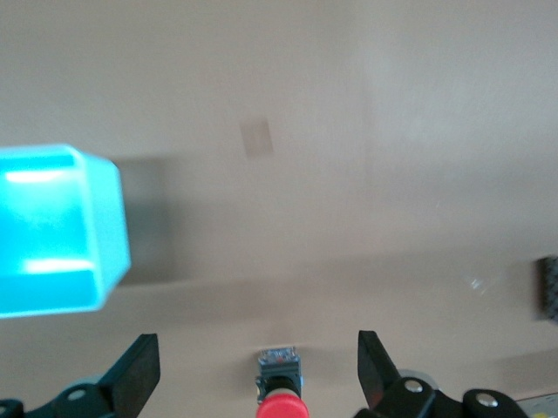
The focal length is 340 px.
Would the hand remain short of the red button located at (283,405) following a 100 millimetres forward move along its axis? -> No.
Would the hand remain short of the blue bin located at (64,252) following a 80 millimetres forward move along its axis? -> Yes.
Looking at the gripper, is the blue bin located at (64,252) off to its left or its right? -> left
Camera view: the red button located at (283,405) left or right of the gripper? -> right
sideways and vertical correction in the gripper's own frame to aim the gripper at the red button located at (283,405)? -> Right: 12 millimetres, down: 89 millimetres.
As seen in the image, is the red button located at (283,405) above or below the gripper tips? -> Below.
